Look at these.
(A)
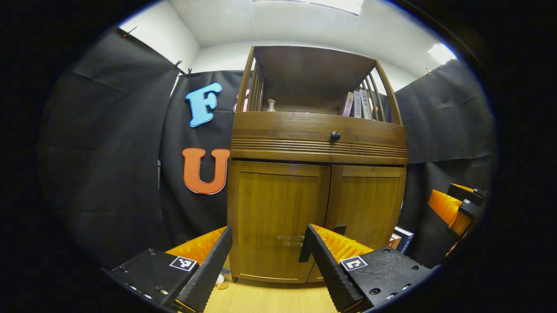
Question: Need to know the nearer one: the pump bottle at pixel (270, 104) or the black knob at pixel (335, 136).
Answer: The black knob

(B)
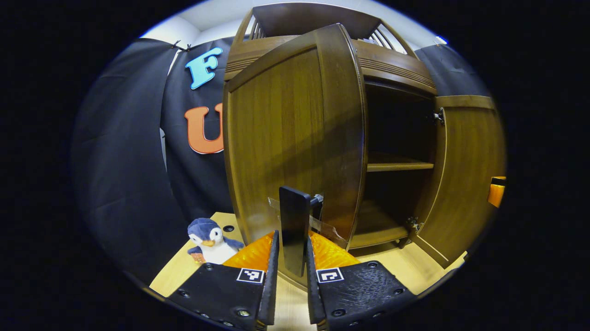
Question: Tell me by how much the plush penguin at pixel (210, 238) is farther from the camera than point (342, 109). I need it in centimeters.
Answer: 19.1 cm

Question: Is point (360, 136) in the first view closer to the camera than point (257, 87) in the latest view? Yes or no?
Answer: No

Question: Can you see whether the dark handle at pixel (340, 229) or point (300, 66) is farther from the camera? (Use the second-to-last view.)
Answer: Point (300, 66)

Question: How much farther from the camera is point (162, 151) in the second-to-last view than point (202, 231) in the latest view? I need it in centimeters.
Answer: 43.9 cm

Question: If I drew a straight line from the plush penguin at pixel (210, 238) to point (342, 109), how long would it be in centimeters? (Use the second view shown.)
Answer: 42.2 cm

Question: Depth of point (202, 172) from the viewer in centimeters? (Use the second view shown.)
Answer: 69.4 cm

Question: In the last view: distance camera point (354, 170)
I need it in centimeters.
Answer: 11.4 cm

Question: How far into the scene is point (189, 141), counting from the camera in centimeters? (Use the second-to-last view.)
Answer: 81.9 cm

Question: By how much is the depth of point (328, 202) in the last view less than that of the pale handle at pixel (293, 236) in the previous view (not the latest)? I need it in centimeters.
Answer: 22.2 cm

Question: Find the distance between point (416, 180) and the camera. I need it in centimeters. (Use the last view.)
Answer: 34.9 cm

